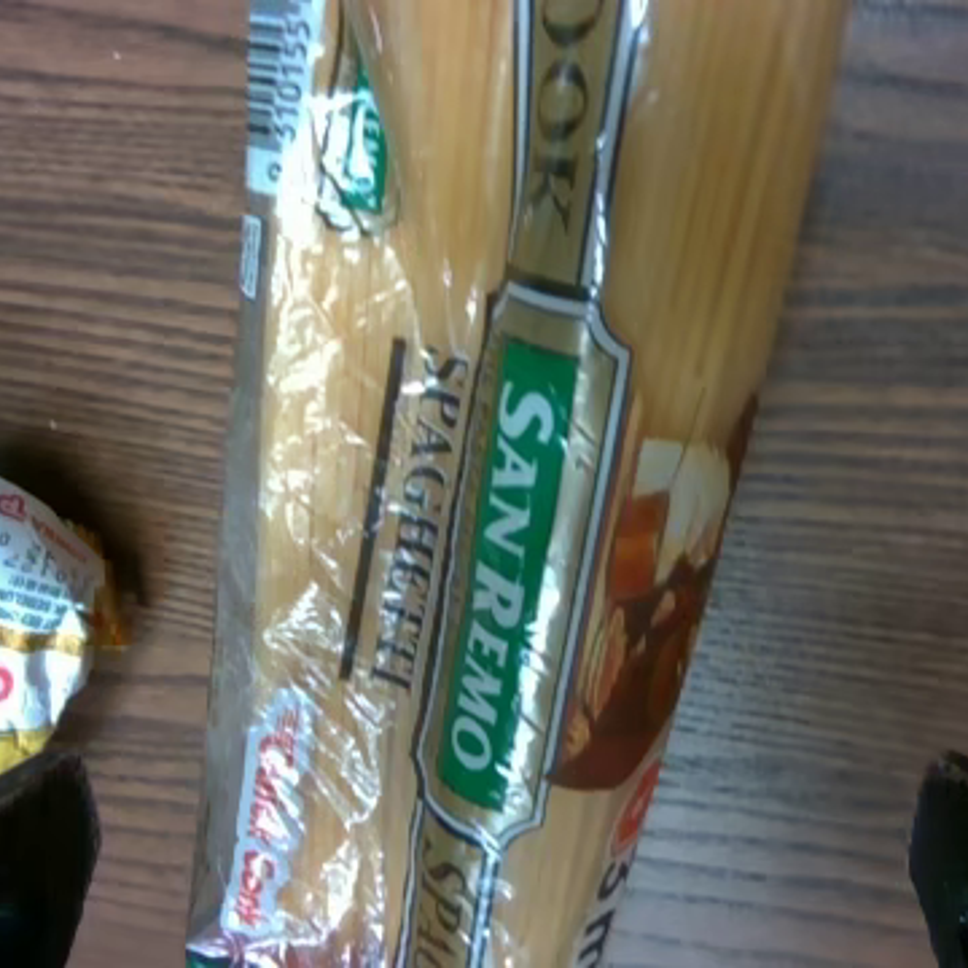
the pasta pack at pixel 528,162 camera distance (meters): 0.100
the barcode at pixel 283,44 camera distance (meters): 0.111
hand lateral shift for the barcode at pixel 283,44 (meters; use signs: + is right): -0.028
the pasta pack at pixel 528,162 left/right from fingers (meters; positive means right): +0.003
Vertical direction from the tool axis to the barcode at pixel 283,44 in wrist view: up
